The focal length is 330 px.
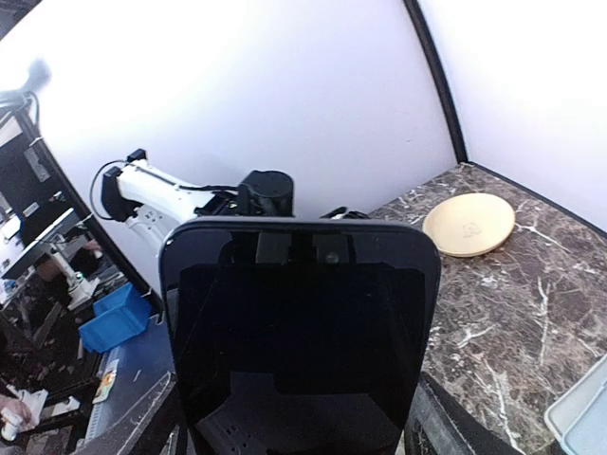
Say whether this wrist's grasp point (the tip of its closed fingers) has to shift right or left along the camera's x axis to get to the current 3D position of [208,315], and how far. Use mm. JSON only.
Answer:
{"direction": "left", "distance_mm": 24}

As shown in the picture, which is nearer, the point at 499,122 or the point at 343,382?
the point at 343,382

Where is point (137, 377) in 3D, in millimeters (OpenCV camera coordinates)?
(-392, 374, 691)

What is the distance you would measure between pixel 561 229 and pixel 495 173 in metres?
0.299

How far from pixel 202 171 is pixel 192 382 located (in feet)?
2.428

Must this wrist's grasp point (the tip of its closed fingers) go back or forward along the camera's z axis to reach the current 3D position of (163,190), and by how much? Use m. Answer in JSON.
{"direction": "forward", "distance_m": 0.387}

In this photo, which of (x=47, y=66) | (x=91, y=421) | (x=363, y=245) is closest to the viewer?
(x=363, y=245)

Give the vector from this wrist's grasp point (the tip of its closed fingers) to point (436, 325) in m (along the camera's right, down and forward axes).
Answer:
(0.232, 0.107, 0.389)

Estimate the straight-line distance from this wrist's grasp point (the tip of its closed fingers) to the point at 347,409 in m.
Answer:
0.017

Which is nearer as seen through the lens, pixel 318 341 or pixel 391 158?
pixel 318 341

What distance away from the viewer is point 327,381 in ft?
0.288

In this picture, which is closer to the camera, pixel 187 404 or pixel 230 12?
pixel 187 404

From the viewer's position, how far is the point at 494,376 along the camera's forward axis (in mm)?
361

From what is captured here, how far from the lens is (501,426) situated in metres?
0.302

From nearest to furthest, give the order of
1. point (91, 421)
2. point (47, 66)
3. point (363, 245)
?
point (363, 245)
point (47, 66)
point (91, 421)

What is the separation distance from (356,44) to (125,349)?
1042mm

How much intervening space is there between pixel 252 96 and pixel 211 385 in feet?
2.406

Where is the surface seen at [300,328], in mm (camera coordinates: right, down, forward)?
(1, 27, 85)

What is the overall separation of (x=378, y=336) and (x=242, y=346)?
38mm

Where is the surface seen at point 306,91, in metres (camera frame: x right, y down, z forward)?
(0.029, -0.332, 0.742)

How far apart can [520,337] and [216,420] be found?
47.5cm

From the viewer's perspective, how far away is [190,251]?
81 millimetres

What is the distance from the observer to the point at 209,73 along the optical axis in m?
0.677

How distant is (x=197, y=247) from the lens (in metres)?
0.081

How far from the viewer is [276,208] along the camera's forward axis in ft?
1.271

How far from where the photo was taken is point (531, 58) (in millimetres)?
438

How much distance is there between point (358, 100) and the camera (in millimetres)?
776
